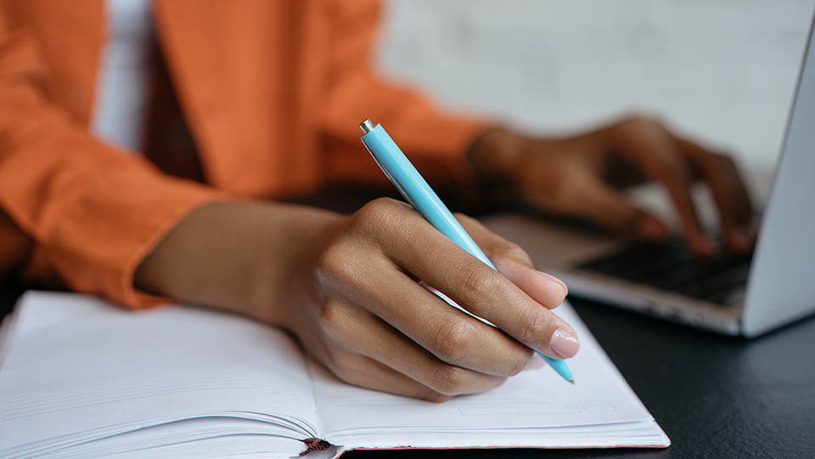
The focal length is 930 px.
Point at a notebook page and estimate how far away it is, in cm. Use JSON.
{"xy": [491, 405], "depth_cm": 39.4}
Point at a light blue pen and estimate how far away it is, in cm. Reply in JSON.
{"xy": [430, 209], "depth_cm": 38.6}
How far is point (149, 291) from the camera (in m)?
0.50
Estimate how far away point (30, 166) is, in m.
0.53
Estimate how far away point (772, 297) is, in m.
0.46
